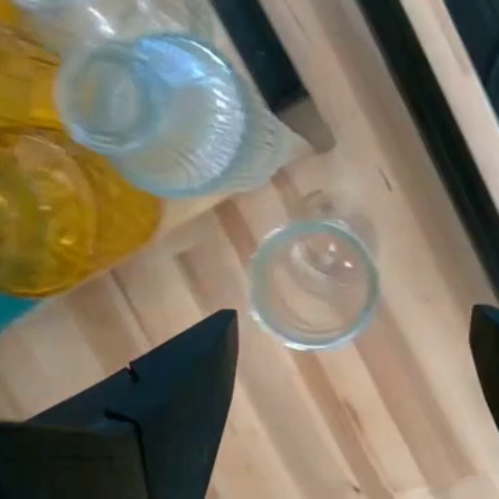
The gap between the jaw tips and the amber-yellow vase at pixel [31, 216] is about 13.1 centimeters.
